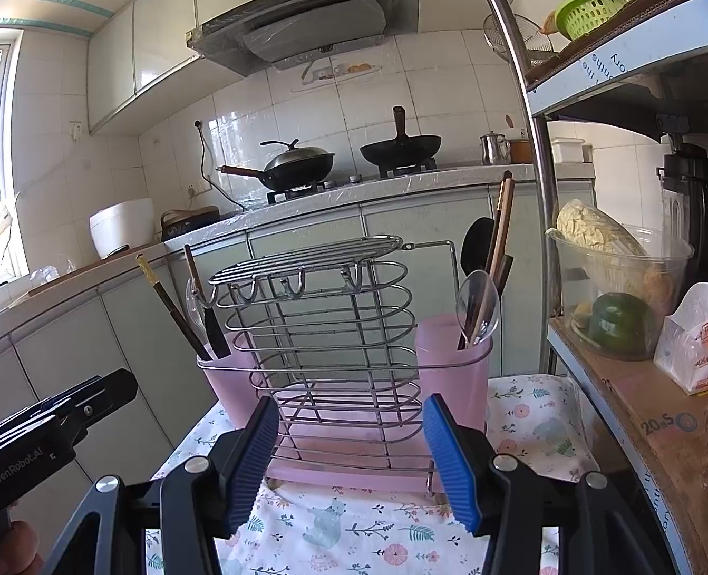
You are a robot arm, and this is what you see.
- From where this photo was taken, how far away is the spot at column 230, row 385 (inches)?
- 11.2 inches
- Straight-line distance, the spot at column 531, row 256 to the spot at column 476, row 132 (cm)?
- 73.6 centimeters
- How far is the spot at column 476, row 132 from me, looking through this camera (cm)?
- 130.8 centimeters
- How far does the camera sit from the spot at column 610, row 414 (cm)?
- 27.3 centimeters
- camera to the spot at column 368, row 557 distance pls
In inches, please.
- 8.2 inches
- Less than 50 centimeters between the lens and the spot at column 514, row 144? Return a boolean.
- False
